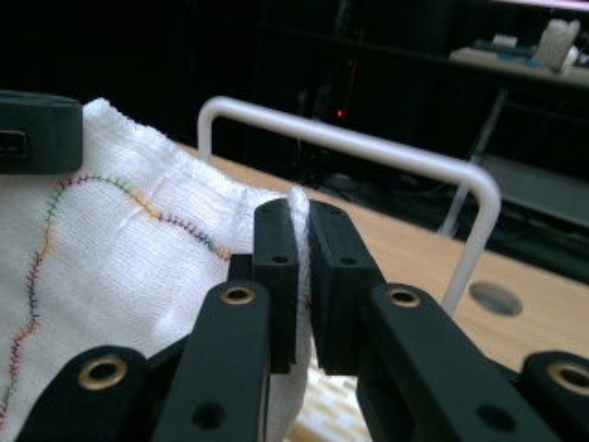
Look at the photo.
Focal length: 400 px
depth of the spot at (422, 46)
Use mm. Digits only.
1508

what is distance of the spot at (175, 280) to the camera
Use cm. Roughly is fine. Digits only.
12

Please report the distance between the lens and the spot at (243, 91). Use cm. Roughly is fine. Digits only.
148

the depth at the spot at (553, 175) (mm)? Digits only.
1493

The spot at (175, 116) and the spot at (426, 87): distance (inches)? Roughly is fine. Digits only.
37

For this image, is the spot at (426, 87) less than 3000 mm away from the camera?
yep

